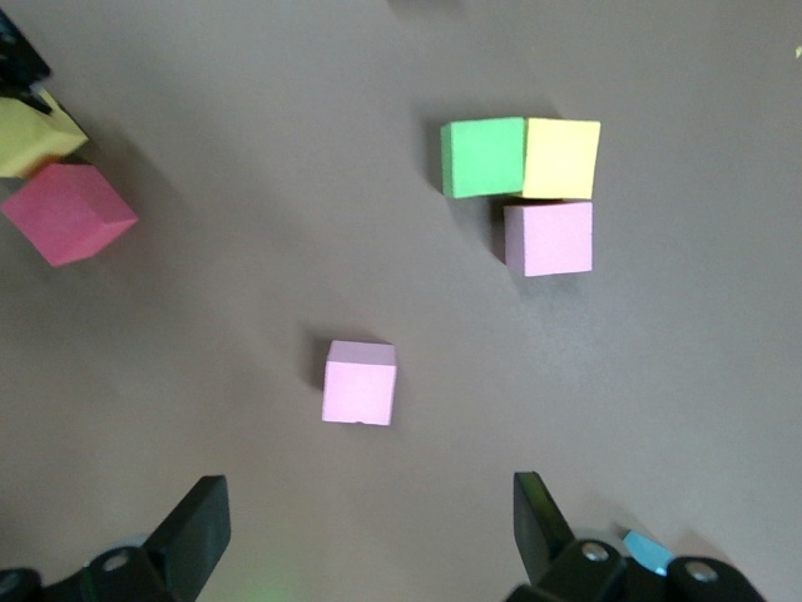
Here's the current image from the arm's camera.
* **the red block at (x=68, y=213) depth value:** 15.2 inches
* **the lone pink block at (x=359, y=383) grasp width:** 2.5 inches
* **camera range to the lone pink block at (x=359, y=383):** 17.2 inches
* **the red block at (x=68, y=213) / the lone pink block at (x=359, y=383) distance:** 10.9 inches
